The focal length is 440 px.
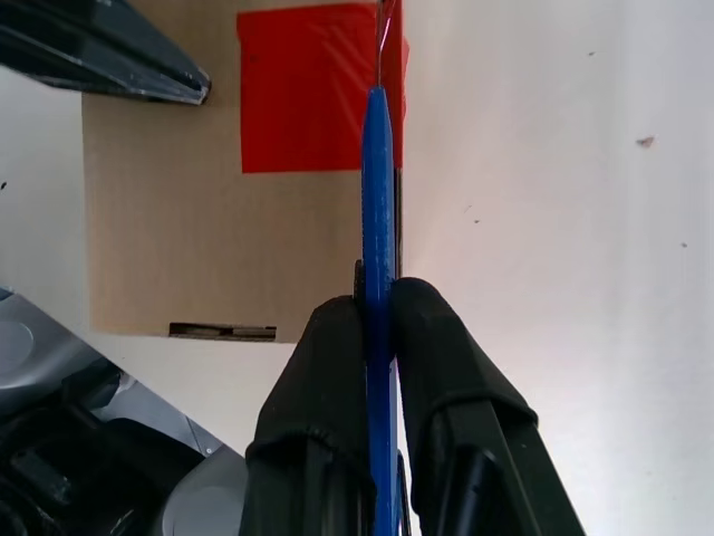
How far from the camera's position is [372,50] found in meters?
0.113

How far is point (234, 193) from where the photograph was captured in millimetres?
121

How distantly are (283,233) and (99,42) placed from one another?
6.2 centimetres

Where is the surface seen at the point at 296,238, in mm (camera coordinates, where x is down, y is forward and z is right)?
(-7, 119, -14)

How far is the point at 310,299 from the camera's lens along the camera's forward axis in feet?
0.389

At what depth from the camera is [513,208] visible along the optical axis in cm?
17.5

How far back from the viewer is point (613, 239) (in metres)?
0.170

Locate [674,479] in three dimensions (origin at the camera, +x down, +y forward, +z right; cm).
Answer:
(8.7, 17.1, 13.1)

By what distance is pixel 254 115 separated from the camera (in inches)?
4.70

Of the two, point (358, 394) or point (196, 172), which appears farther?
point (196, 172)

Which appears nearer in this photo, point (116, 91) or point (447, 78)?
point (116, 91)

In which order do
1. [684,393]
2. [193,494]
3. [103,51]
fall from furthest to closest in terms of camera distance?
[193,494], [684,393], [103,51]

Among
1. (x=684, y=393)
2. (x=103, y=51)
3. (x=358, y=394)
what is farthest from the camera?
(x=684, y=393)

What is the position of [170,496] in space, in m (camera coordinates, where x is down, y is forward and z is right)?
(0.178, 0.329, -0.135)

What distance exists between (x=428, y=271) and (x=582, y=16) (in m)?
0.114

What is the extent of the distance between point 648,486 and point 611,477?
1.4 centimetres

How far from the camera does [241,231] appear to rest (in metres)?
0.121

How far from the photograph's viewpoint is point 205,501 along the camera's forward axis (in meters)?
0.321

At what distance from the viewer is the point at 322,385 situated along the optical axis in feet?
0.210

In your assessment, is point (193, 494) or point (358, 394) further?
point (193, 494)

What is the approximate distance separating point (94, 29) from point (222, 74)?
0.031 metres

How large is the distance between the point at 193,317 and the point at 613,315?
6.18 inches
